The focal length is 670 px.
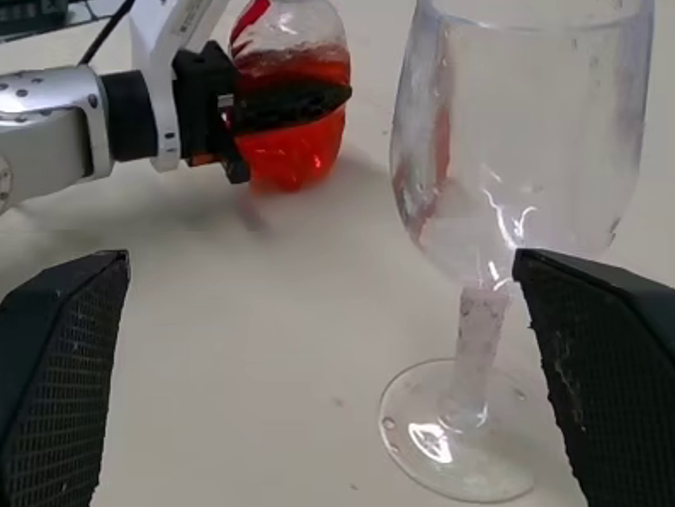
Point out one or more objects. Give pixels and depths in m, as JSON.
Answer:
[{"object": "bottle", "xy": [288, 72], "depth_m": 0.363}]

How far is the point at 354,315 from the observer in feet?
1.11

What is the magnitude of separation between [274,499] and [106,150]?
19.3 centimetres

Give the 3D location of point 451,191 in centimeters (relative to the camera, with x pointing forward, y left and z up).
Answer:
(18.7, -3.1, 1.7)

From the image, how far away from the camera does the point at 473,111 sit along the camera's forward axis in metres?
0.17

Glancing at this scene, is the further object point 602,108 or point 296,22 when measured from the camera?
point 296,22

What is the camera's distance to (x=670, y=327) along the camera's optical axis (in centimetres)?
7.5

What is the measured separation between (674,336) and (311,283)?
28.6 centimetres

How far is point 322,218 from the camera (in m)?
0.40

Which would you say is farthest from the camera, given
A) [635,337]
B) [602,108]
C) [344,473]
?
[344,473]

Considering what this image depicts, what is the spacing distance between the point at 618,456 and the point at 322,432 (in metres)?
0.21

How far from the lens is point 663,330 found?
0.246ft

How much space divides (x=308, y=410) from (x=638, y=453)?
227mm

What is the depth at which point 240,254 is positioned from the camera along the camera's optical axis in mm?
372

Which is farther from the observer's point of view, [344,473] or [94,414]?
[344,473]

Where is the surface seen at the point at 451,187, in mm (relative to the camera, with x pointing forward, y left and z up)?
(186, -31, 18)

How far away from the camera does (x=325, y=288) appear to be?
353 millimetres

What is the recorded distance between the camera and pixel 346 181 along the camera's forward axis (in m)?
0.43
